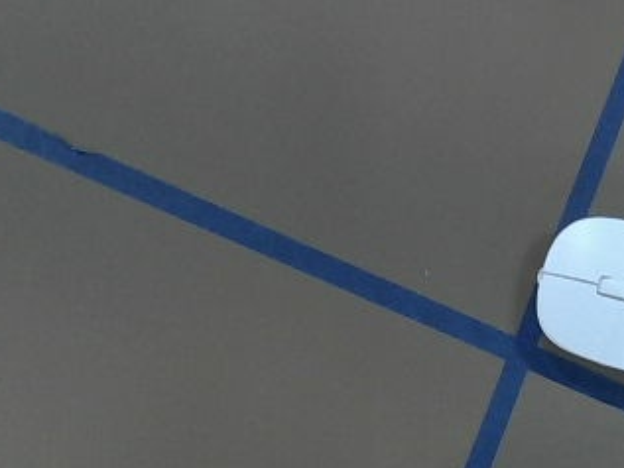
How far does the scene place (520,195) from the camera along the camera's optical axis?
1.160ft

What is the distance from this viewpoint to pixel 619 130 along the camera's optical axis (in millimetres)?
362

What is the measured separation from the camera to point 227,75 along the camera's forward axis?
344mm

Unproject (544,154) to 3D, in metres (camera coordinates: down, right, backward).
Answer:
(-0.032, 0.092, -0.357)

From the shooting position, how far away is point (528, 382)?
34.6 cm

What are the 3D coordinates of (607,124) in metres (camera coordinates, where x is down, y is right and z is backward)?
(-0.045, 0.119, -0.361)

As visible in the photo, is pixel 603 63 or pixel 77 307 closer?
pixel 77 307

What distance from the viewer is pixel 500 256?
0.350 m

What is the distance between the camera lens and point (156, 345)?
1.083ft

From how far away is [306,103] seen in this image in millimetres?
346

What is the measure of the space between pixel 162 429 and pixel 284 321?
57 millimetres

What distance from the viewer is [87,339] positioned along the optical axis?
12.88 inches

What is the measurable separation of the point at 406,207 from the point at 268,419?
94 mm

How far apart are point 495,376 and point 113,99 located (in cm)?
17.4

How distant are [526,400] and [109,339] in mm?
156

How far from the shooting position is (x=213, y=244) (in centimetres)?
33.6

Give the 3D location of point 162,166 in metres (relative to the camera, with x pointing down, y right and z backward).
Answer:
(-0.024, -0.053, -0.337)

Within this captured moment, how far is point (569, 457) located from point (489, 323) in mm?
61

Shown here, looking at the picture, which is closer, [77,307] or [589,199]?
[77,307]

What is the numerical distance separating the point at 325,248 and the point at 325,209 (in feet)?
0.048
